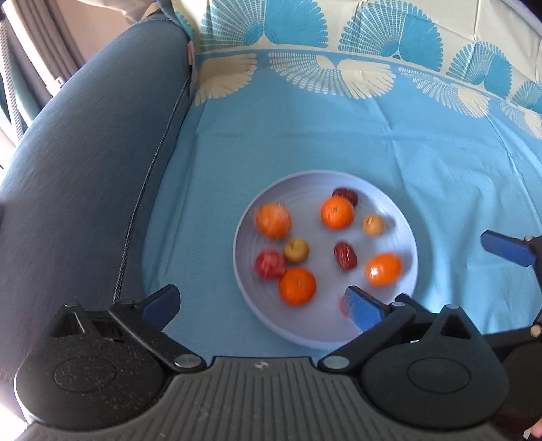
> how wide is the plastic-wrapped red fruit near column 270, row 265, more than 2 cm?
yes
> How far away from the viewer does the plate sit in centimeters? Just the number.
23.0
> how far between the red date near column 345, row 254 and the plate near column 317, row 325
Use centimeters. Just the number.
7.7
